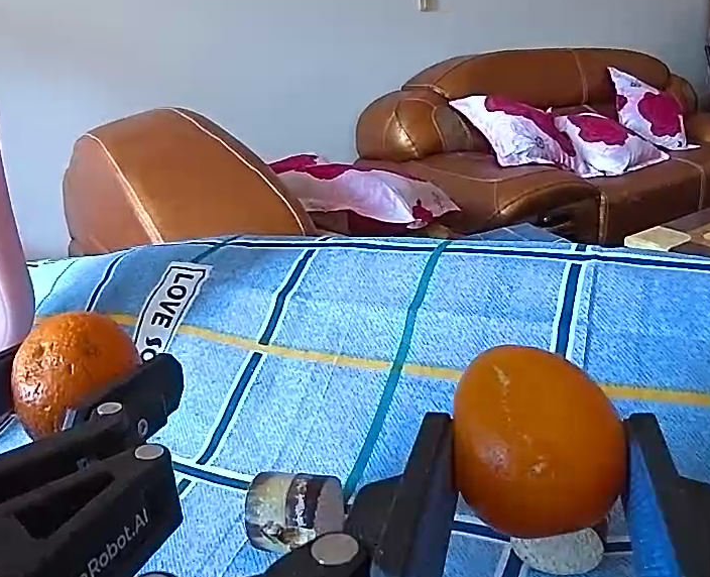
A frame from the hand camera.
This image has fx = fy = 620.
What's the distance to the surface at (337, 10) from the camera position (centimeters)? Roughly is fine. About 237 centimeters.
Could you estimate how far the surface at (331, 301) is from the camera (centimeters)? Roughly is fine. Depth: 34 centimeters.
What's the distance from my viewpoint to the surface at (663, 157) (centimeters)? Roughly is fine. It's 238 centimeters away.
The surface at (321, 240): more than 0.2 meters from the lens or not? yes
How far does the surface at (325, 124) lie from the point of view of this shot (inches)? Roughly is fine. Looks like 99 inches.
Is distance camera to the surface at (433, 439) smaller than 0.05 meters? no
